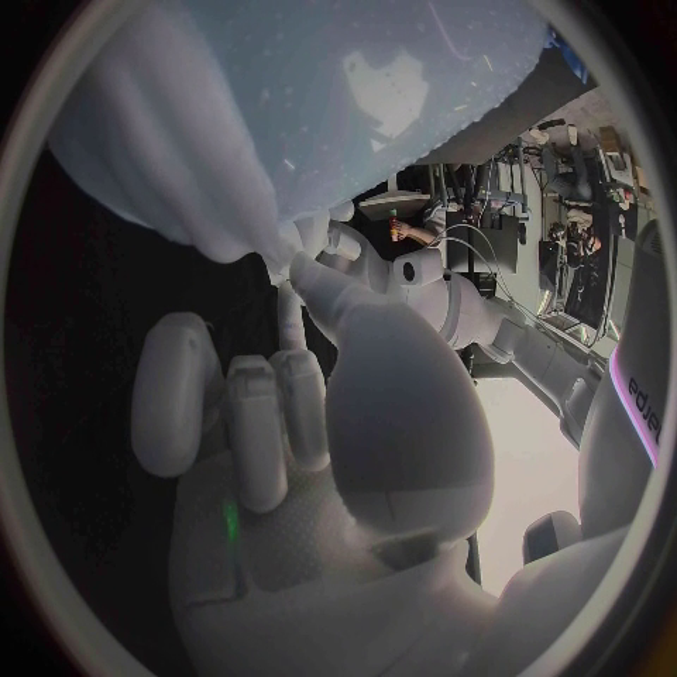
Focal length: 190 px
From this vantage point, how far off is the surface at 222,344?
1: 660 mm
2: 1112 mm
1: 660 mm
